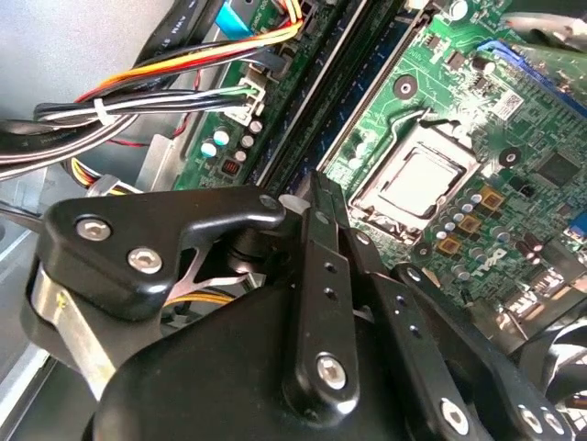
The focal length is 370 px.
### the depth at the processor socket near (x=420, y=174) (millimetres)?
Roughly 199 mm.

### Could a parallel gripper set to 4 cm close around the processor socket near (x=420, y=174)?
No

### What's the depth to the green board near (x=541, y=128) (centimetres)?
About 19 cm.

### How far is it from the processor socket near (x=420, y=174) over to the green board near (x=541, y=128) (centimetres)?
Roughly 7 cm in a straight line.

